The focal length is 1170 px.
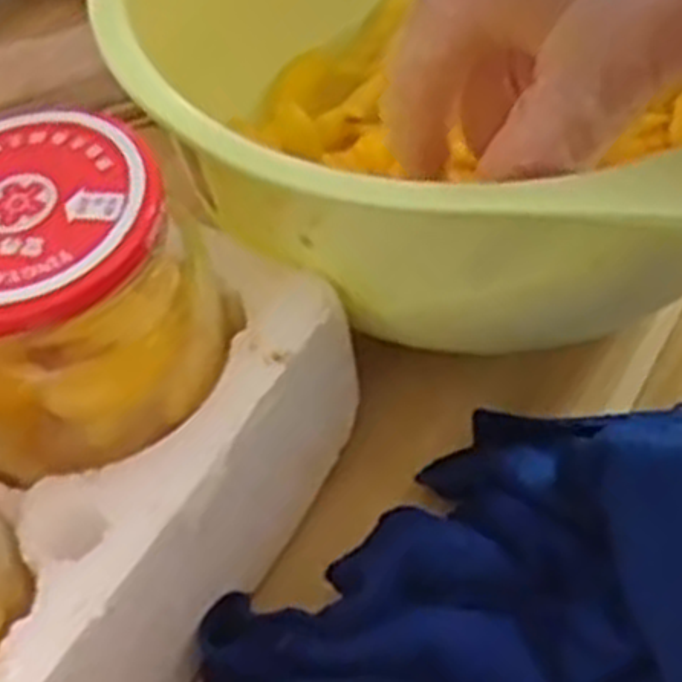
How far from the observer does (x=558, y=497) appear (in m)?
0.368

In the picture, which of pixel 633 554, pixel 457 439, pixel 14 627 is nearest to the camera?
pixel 14 627

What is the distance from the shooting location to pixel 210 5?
473mm

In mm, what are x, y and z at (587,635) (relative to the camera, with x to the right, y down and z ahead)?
(69, 83, 326)

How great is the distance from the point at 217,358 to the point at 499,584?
0.107 metres

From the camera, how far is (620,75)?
0.936 ft

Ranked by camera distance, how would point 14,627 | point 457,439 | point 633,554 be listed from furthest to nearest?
point 457,439
point 633,554
point 14,627

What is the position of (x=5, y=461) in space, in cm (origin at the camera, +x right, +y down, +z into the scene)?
(-9.3, 3.3, 33.3)

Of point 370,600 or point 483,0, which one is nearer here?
point 483,0

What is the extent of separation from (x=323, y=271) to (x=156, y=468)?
0.264 ft

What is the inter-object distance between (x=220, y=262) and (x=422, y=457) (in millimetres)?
98

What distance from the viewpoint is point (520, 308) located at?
35.9 cm

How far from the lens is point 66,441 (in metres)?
0.322

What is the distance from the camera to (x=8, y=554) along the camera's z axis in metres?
0.309

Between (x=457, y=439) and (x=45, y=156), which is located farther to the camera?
(x=457, y=439)

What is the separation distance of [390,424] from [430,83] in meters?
0.125

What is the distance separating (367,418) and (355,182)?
0.112 meters

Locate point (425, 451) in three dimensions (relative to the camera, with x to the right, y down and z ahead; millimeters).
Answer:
(29, 38, 405)

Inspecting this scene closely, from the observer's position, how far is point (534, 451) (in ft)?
1.243

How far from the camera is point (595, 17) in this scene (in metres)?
0.278

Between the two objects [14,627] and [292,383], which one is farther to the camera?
[292,383]

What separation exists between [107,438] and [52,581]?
1.62 inches

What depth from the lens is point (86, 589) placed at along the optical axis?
300mm
